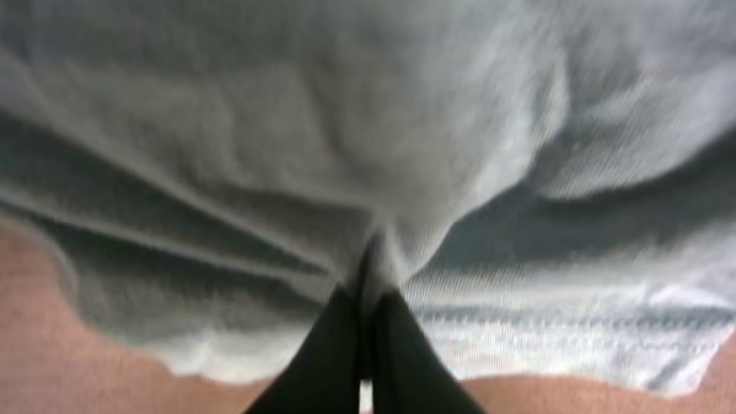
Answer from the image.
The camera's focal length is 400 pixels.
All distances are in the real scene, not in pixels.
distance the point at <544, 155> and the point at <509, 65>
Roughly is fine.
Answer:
approximately 1 inch
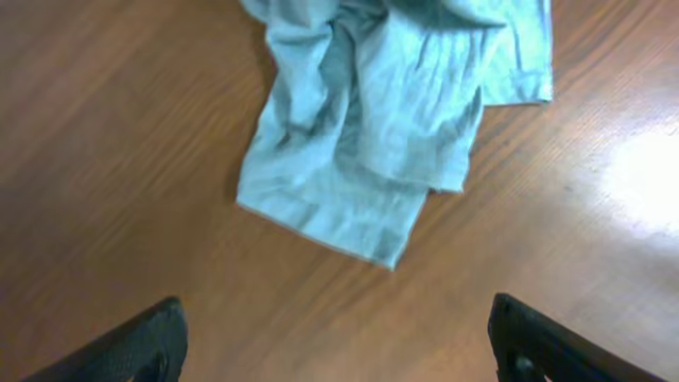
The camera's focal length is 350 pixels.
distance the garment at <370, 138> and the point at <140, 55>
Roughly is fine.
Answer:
approximately 8 inches
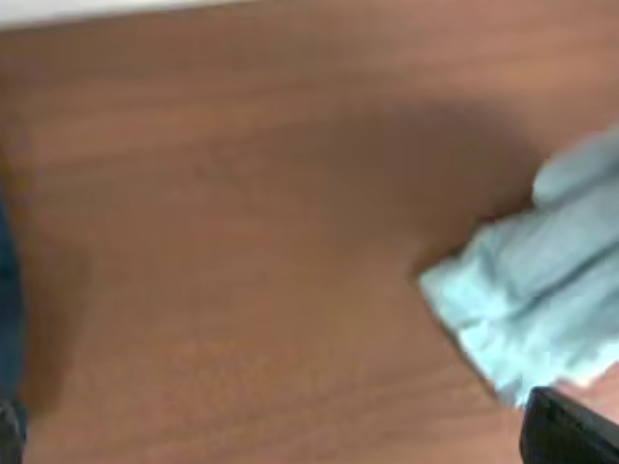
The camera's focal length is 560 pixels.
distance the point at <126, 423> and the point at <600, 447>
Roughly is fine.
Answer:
approximately 15 inches
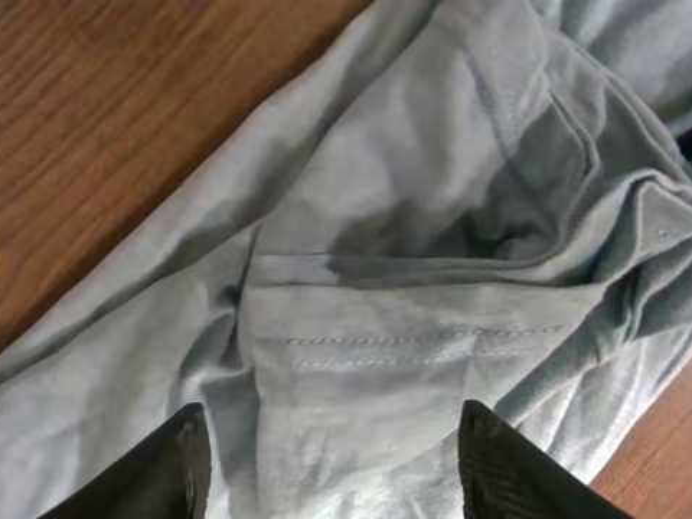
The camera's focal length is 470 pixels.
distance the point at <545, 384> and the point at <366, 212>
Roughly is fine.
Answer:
approximately 4 inches
